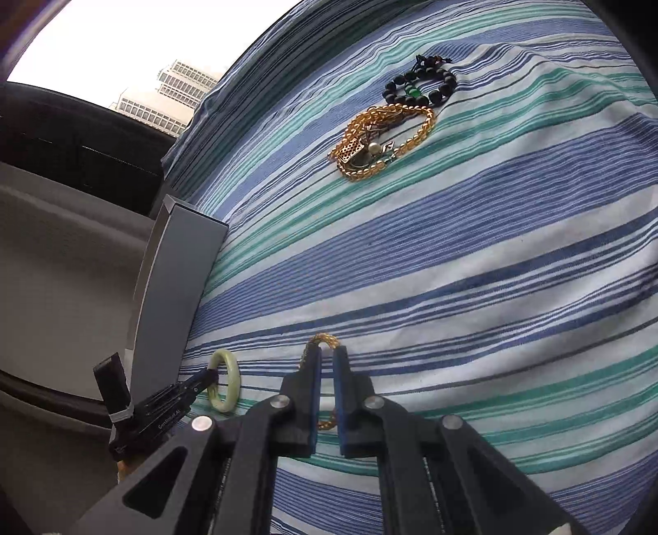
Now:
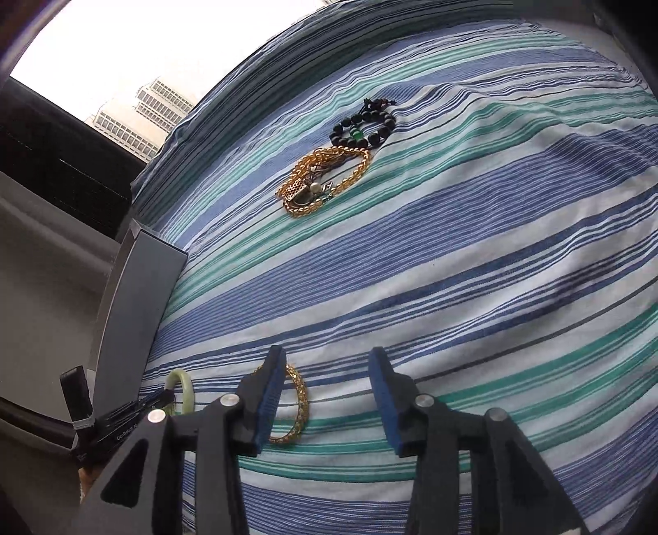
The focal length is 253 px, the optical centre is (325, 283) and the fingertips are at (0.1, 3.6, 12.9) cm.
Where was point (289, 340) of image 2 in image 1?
[355, 322]
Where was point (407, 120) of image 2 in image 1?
[468, 78]
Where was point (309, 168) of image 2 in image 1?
[365, 127]
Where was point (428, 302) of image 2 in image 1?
[518, 283]
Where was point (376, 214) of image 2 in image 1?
[450, 178]
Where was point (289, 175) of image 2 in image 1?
[340, 135]
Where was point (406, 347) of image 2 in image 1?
[493, 335]
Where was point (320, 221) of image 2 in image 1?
[384, 185]
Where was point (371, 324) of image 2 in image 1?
[455, 306]
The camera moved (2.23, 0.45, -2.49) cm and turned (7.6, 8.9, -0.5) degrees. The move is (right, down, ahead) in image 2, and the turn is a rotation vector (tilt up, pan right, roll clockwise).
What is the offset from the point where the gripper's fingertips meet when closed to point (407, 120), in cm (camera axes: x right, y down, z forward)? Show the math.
Match in image 1: (468, 78)
Lens distortion: too large to triangulate
Estimated depth ≈ 21.0 cm
Right of the camera ≈ 8.4 cm
Down from the camera ≈ -16.8 cm
From the fingertips = (right, down, depth) - fingertips = (8.4, -16.8, 21.0) - (0.1, 3.6, 12.9) = (8.3, -20.4, 8.1) cm
Between the fingers? no
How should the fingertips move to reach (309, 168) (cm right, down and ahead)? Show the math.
Match in image 1: (365, 127)
Lens distortion: too large to triangulate
Estimated depth ≈ 25.0 cm
Right of the camera ≈ -1.6 cm
Down from the camera ≈ -12.3 cm
From the fingertips = (right, down, depth) - fingertips = (-1.6, -12.3, 25.0) - (0.1, 3.6, 12.9) = (-1.7, -15.9, 12.1) cm
Between the fingers? no
